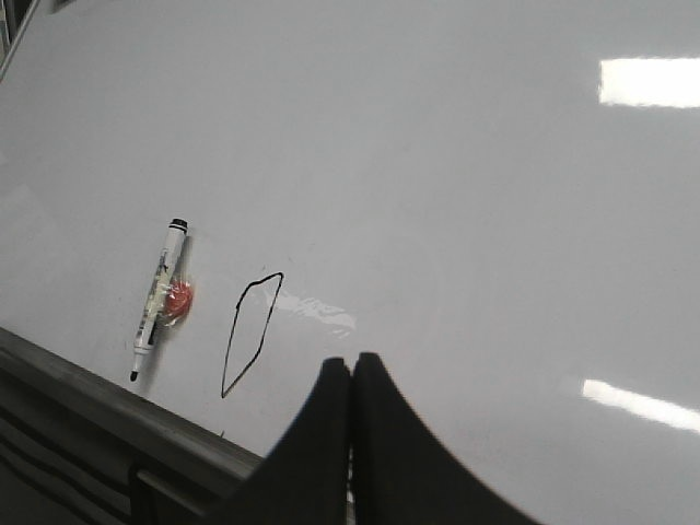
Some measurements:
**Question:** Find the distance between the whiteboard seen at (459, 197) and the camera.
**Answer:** The whiteboard seen at (459, 197) sits about 0.368 metres away.

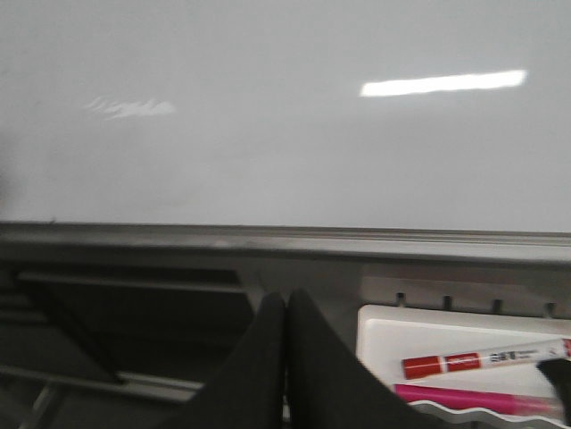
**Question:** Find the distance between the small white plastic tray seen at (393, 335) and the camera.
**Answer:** The small white plastic tray seen at (393, 335) sits about 0.413 metres away.

